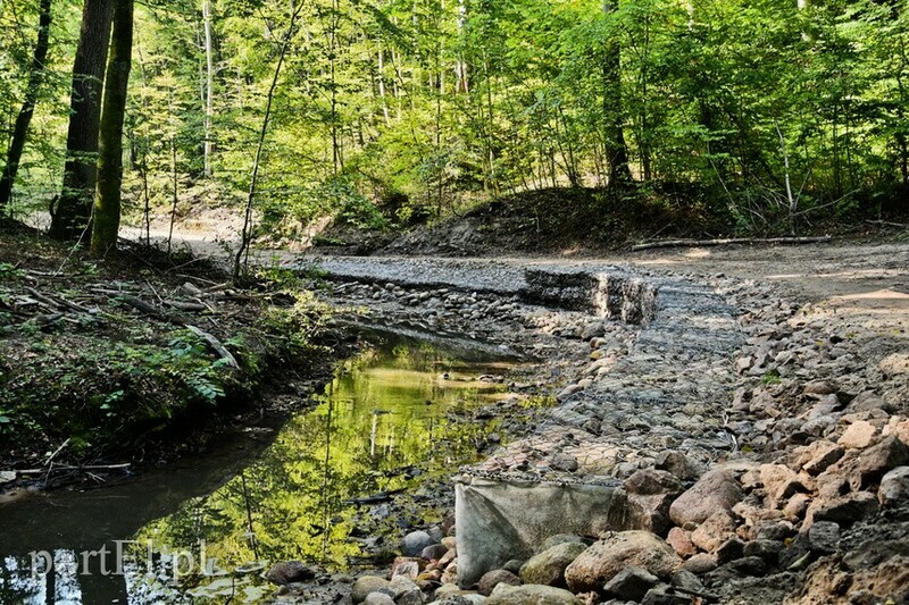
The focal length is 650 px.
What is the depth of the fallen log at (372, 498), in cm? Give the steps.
Endpoints: (346, 502), (403, 491)
True size ≈ 37.3 cm
Size in pixels = √((403 - 346)² + (502 - 491)²) = 58 px
Depth = focal length · true size / size in pixels = 650 · 37.3 / 58 = 418.0 cm
